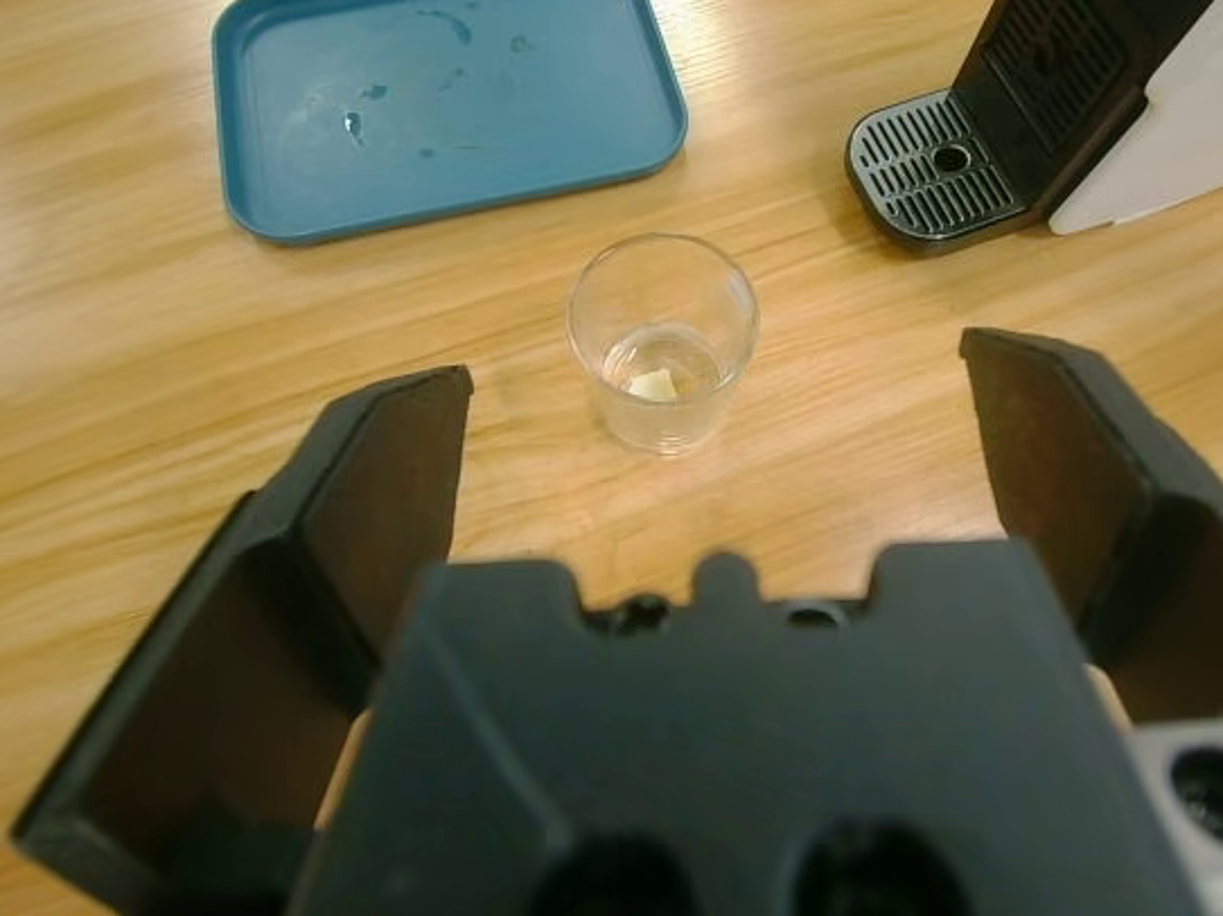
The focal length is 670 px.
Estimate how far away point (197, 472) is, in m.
0.30
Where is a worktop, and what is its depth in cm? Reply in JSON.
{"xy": [152, 353], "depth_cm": 31.7}
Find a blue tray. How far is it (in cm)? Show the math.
Location: (454, 84)
Edges: (217, 129), (662, 42)
Size in pixels = √((662 - 217)² + (129 - 42)²) = 453 px
Actual size ≈ 24.3 cm
Depth = focal length × actual size / size in pixels = 670 × 24.3 / 453 = 35.9 cm
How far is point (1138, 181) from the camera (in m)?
0.33
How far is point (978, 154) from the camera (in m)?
0.35
